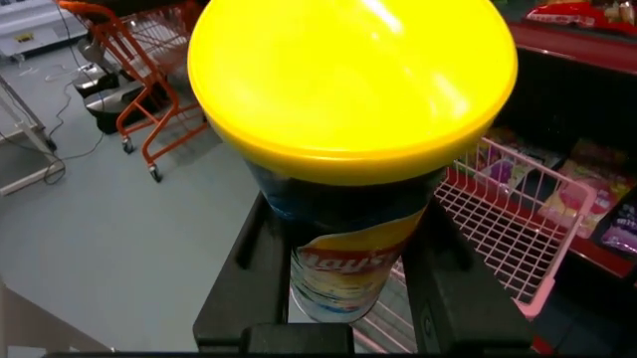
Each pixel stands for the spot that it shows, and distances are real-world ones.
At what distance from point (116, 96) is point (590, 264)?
8.276 ft

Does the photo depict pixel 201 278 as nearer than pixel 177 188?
Yes

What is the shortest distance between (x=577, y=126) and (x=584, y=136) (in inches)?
1.48

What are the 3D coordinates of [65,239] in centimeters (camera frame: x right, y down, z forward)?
(-130.4, 28.4, 163.8)

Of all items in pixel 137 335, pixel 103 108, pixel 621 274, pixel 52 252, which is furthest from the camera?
pixel 103 108

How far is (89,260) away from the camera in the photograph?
59.81 inches

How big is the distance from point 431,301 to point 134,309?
1.528 meters

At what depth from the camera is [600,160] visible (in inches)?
33.37

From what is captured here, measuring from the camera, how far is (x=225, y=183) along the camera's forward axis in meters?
1.726

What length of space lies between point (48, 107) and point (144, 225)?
6.553ft

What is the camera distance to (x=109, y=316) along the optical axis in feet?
4.258

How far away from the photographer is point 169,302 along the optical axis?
1.297 metres

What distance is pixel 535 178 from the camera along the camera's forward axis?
86.0 cm

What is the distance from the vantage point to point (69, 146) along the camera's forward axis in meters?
2.255

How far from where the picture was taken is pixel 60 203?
72.55 inches

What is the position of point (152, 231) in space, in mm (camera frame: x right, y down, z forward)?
(-821, 234, 1584)

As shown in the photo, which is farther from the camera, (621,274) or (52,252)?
(52,252)

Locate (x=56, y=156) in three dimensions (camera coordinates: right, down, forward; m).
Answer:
(-1.785, -0.186, 2.166)

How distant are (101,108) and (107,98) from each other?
0.265 feet

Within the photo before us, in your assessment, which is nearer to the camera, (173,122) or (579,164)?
(579,164)

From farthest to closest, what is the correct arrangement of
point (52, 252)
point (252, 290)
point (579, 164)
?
1. point (52, 252)
2. point (579, 164)
3. point (252, 290)

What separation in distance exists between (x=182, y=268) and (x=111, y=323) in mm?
325

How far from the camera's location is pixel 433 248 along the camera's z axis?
83mm
